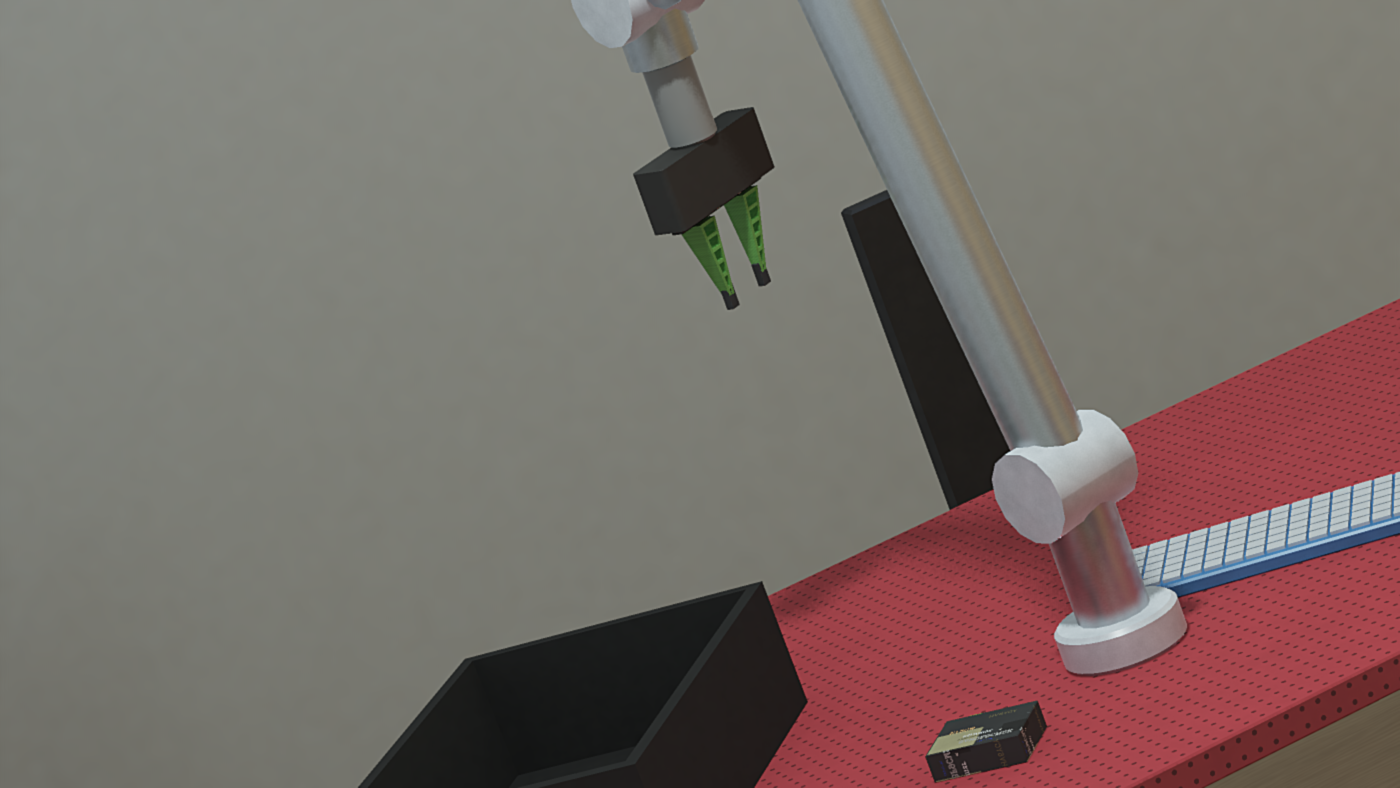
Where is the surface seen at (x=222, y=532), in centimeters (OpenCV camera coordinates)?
(-69.1, 20.0, 607.8)

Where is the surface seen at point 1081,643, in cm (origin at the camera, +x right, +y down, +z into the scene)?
(32.1, 21.0, 353.5)

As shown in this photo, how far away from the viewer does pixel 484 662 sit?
3817 millimetres

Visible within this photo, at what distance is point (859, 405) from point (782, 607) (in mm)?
1889

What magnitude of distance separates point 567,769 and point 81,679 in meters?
2.482

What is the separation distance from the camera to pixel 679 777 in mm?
3442

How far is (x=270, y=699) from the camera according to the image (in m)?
6.142

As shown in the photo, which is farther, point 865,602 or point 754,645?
point 865,602

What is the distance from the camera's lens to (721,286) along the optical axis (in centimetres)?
374.8

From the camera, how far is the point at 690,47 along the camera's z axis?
3.692m

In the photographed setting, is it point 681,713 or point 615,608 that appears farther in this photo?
point 615,608

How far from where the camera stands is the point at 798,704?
373.2cm

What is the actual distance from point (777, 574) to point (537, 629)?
0.360 m

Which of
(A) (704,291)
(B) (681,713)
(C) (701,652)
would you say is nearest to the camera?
(B) (681,713)

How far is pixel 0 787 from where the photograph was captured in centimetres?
622.2

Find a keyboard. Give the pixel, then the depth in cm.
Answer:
[1274, 538], 366.4 cm

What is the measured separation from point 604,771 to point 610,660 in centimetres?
41.1

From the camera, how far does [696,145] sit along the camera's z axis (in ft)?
12.185
